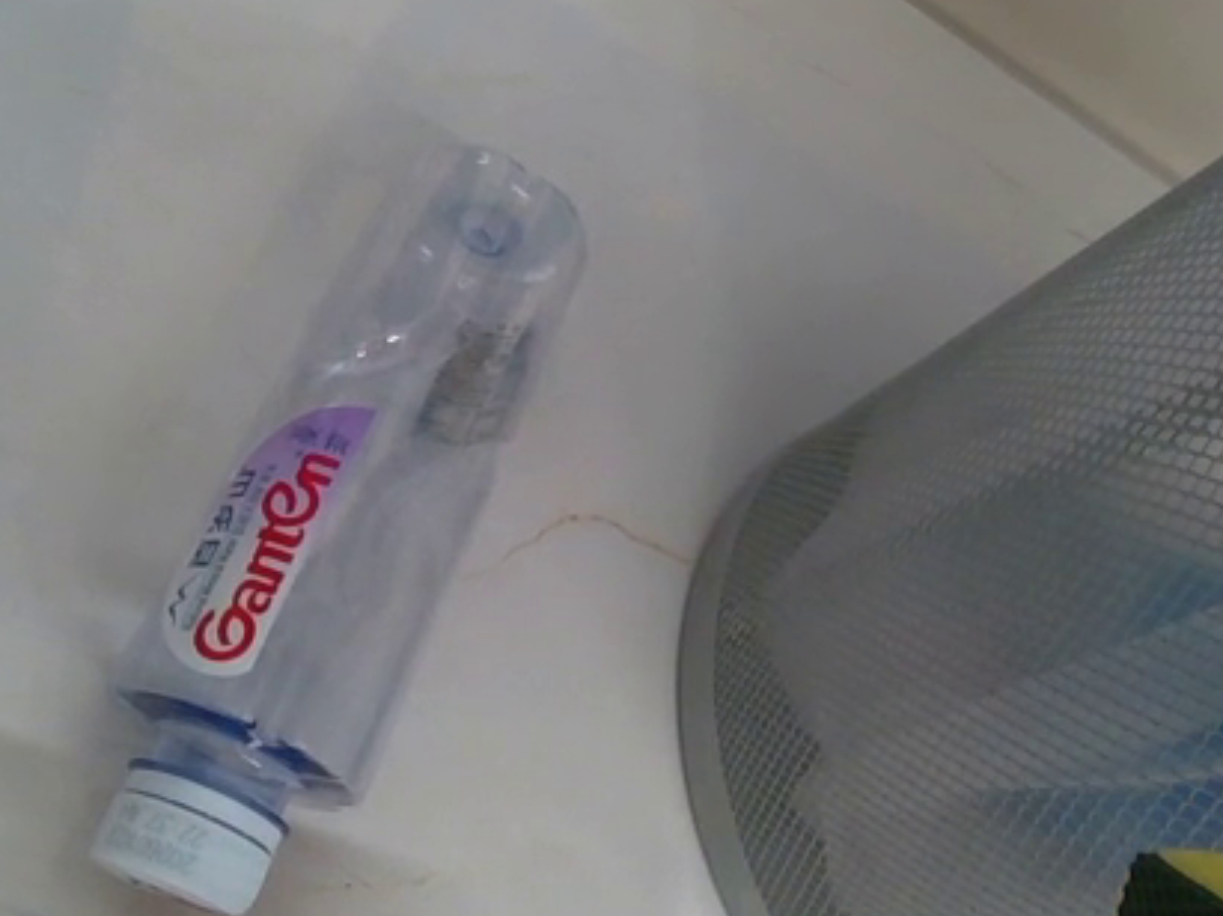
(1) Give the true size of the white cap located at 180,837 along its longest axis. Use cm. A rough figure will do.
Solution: Approx. 3 centimeters.
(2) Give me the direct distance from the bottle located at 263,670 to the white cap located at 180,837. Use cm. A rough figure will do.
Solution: Approx. 3 centimeters.
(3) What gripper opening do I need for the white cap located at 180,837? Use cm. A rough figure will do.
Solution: Approx. 2 centimeters.
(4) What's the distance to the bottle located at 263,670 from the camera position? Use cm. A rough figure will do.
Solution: Approx. 21 centimeters.
